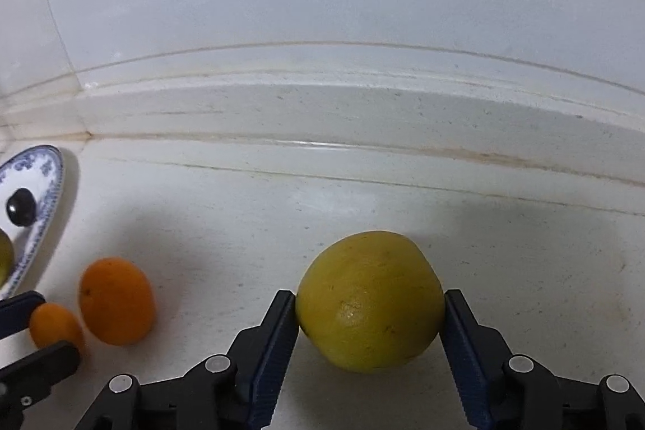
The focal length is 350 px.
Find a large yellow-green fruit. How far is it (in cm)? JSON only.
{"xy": [370, 298], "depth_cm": 9.5}
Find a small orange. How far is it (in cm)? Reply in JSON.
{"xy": [115, 290], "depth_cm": 11.3}
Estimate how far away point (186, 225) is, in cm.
17.5
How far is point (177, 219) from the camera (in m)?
0.178
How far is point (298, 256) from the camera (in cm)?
16.3
